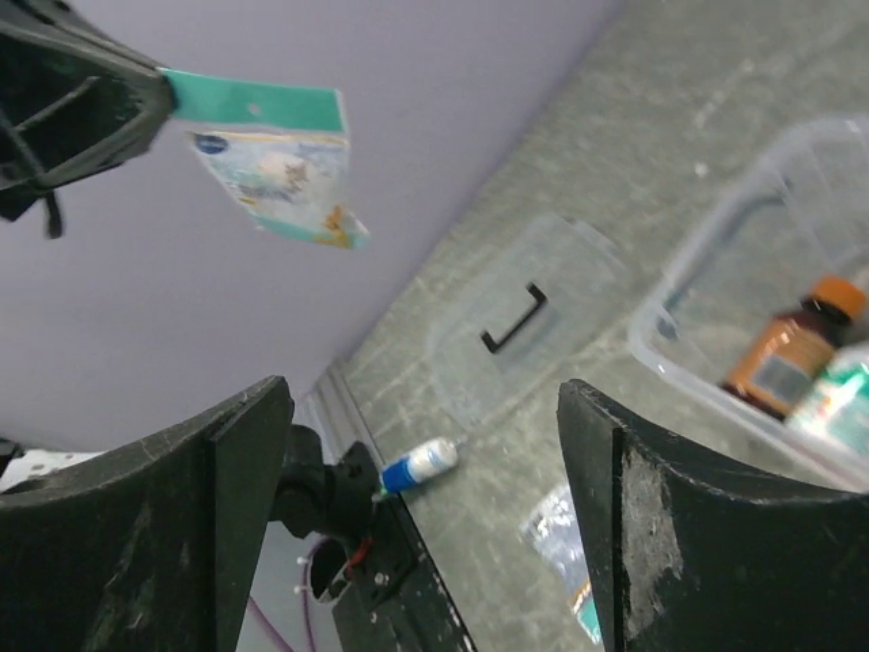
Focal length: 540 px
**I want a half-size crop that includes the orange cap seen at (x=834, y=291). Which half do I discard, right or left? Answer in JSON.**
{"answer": "left"}

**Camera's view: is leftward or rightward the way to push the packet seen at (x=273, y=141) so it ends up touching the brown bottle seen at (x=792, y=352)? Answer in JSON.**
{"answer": "rightward"}

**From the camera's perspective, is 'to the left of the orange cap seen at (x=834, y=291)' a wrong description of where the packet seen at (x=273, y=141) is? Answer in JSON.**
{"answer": "no"}

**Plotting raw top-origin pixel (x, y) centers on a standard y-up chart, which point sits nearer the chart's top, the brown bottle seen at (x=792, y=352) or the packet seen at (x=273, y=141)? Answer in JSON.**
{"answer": "the brown bottle"}

